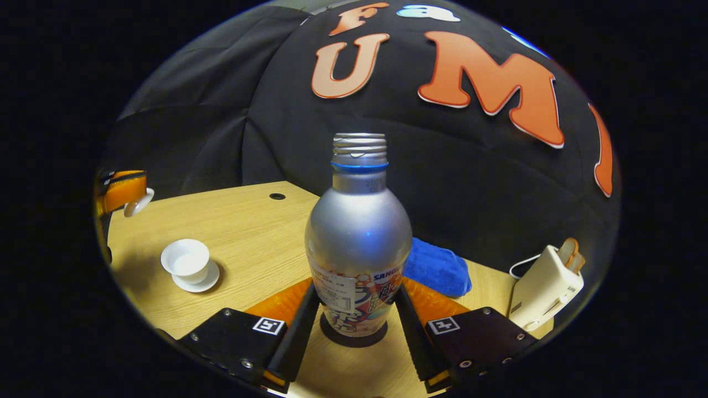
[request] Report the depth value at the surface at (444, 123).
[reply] 292 mm
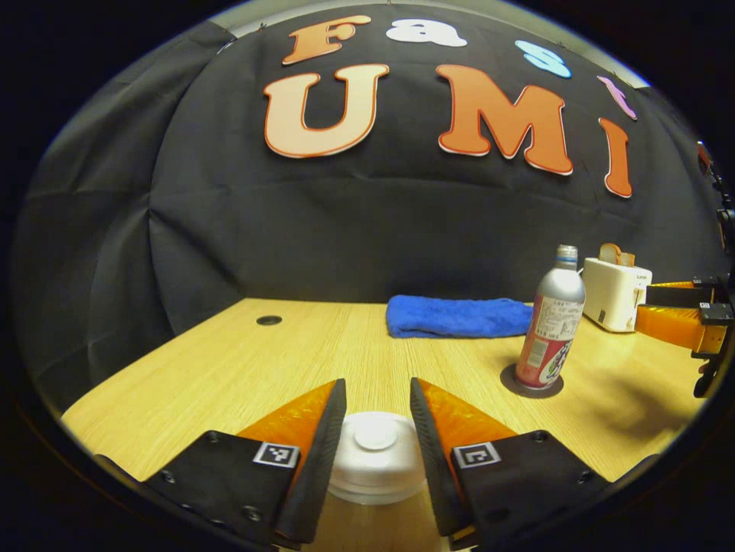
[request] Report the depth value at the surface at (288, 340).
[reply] 412 mm
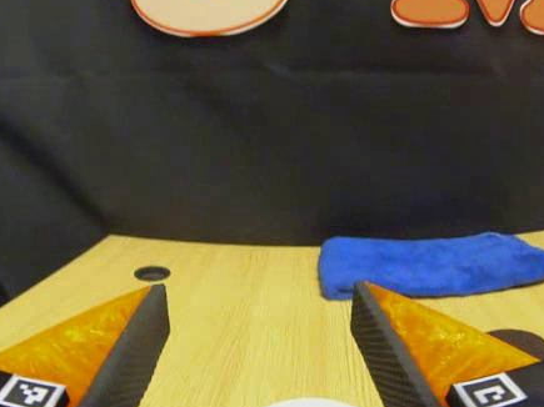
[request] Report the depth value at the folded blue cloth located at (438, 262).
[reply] 536 mm
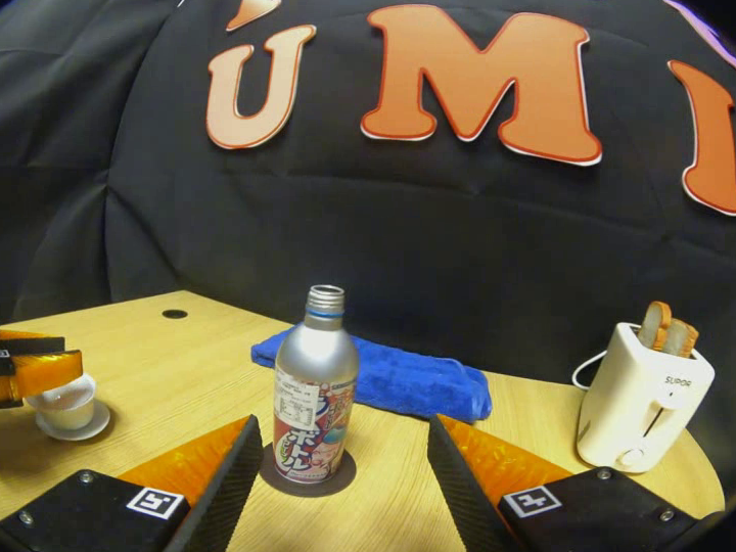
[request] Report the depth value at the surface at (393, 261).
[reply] 155 mm
